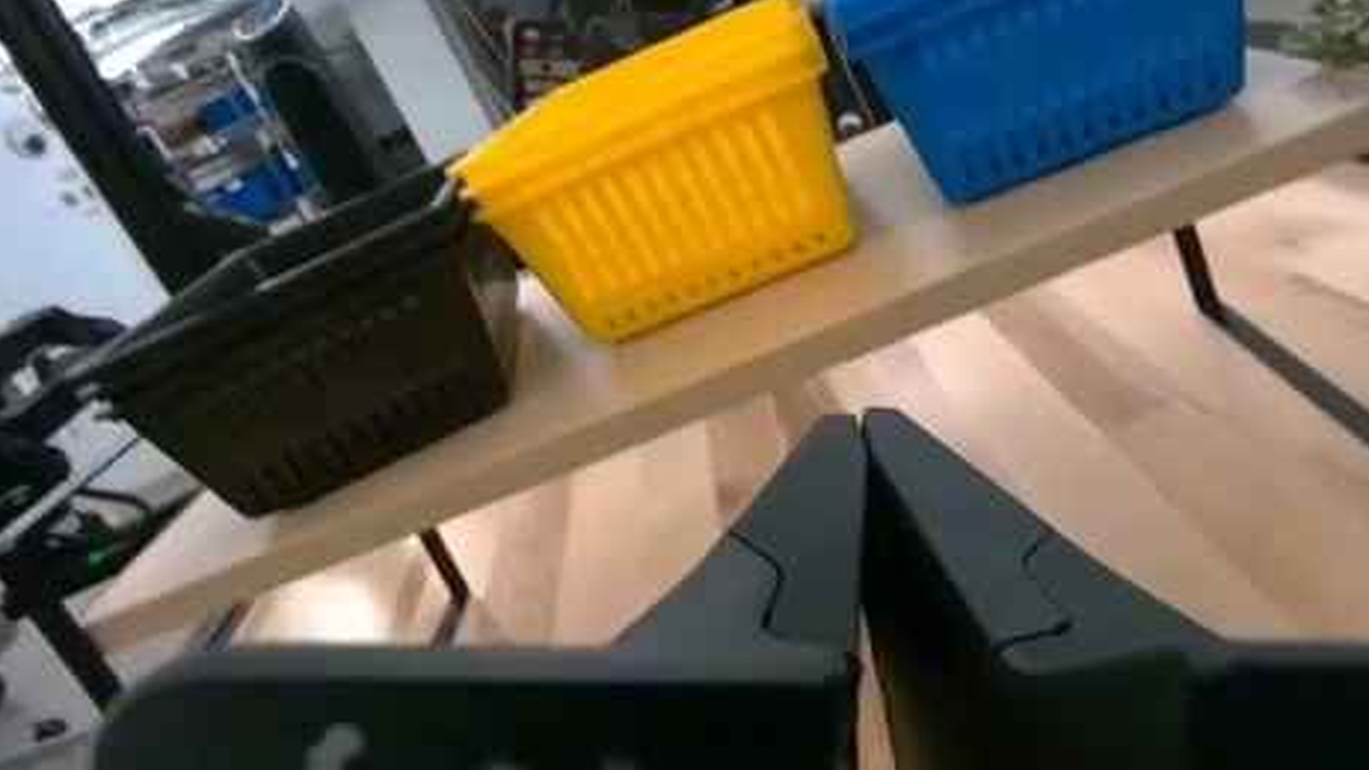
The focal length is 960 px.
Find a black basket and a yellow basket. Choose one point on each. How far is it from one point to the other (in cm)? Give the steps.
Black basket: at (327, 353), depth ≈ 27.1 cm
Yellow basket: at (656, 185), depth ≈ 28.2 cm
Offset across the image ≈ 10.5 cm
Depth offset = 28.2 - 27.1 = 1.1 cm
Straight-line distance = sqrt(offset across the image^2 + depth offset^2) = sqrt(10.5^2 + 1.1^2) = 10.6 cm
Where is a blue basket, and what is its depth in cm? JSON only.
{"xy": [1038, 19], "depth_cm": 25.7}
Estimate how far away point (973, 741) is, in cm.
6.4
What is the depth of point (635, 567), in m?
0.465
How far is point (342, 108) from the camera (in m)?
2.188
